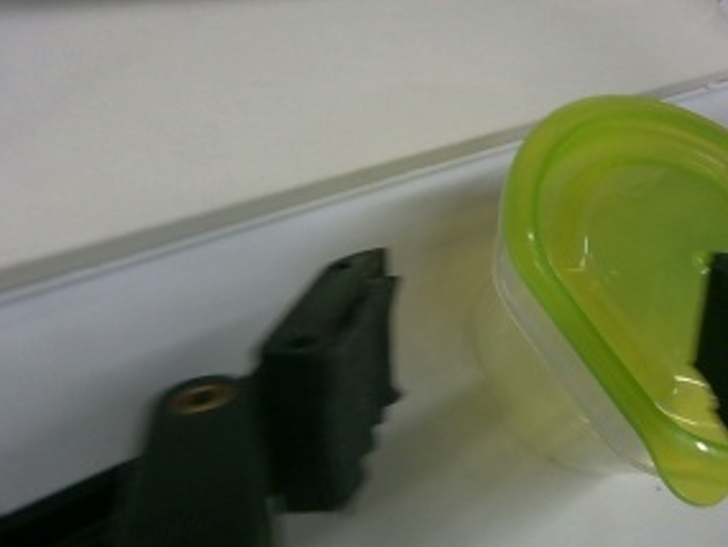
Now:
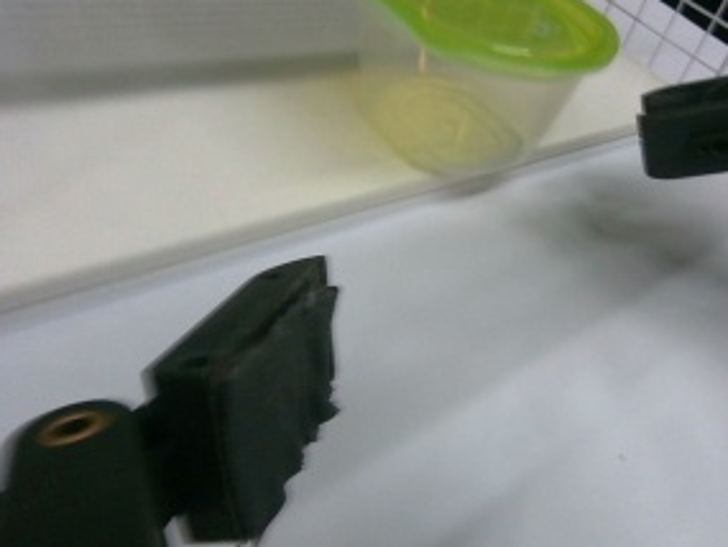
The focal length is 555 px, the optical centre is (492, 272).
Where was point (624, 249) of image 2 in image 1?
hidden
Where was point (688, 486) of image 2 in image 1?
[721, 521]
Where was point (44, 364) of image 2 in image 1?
[13, 367]
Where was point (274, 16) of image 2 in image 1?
out of view
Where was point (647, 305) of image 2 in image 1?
hidden
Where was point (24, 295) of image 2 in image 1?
out of view
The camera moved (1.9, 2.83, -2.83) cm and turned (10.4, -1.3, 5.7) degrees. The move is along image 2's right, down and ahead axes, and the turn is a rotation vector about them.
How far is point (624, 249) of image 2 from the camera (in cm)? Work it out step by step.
Match in image 1: hidden, so can't triangulate
Depth ≈ 25.8 cm
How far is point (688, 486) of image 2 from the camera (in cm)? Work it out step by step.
Match in image 1: (721, 521)
Lens distortion: small
Corrected for the turn = (721, 521) rotated by (-10.4, 1.3, -5.7) degrees = (793, 629)
Disparity in y = 629 − 486 = 143 px
Pixels from centre = 629 − 272 = 357 px
Depth = (focal length × move down − pixels from centre × move ahead) ÷ disparity = (555 × 2.83 − 357 × (-2.83)) ÷ 143 = (1570.65 − (-1010.31)) ÷ 143 = 2580.96 ÷ 143 = 18.0 cm
